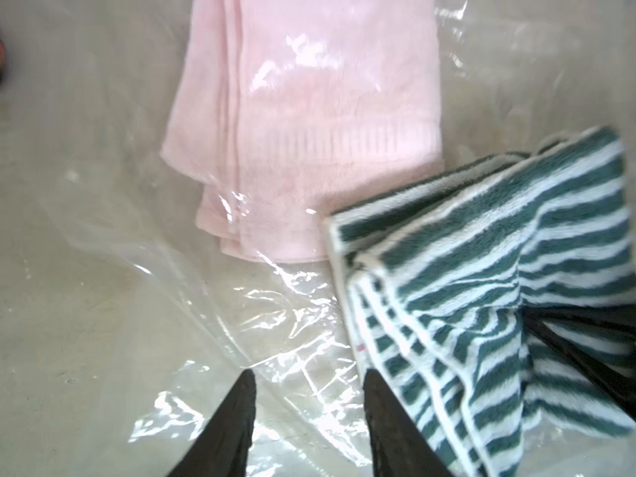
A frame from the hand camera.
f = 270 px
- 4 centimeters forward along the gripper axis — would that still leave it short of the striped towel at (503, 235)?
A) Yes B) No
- A
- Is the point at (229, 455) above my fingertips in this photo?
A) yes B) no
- B
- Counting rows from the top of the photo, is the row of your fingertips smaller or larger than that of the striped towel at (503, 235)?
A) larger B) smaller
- A
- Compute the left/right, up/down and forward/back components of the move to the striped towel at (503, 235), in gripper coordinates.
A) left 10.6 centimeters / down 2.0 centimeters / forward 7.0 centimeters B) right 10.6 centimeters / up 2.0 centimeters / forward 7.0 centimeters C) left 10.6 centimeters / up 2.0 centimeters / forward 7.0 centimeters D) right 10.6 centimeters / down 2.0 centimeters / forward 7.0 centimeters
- B
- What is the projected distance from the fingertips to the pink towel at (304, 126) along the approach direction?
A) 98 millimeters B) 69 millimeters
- A
